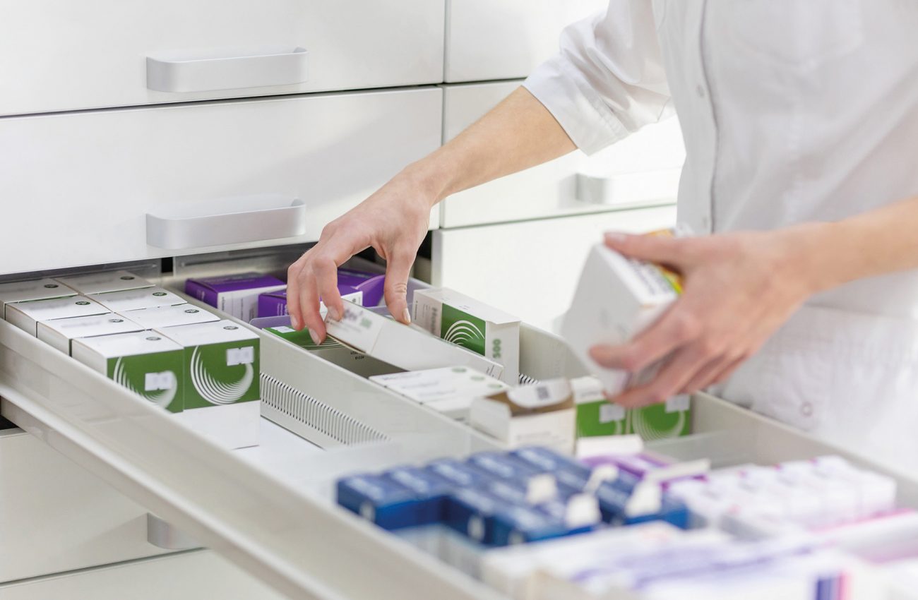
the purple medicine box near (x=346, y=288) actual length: 0.1 m.
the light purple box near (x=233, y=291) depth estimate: 1.7 m.
